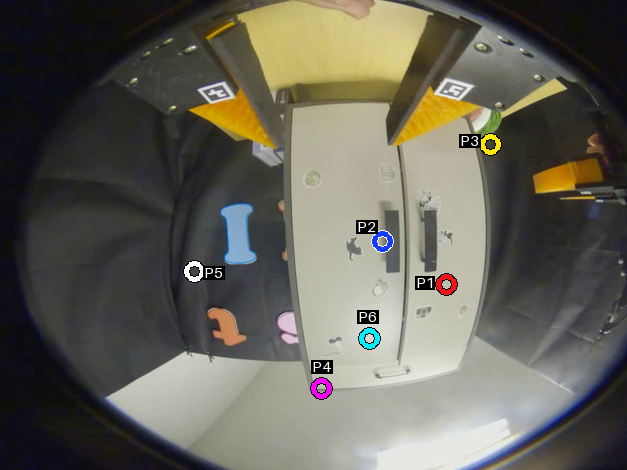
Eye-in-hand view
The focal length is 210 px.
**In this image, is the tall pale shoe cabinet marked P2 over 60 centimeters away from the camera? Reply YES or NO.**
NO

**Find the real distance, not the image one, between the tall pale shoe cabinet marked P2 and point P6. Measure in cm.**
29.8

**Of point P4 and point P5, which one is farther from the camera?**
point P5

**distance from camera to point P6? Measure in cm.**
47.8

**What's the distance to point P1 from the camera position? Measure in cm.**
41.8

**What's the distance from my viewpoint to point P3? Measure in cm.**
57.0

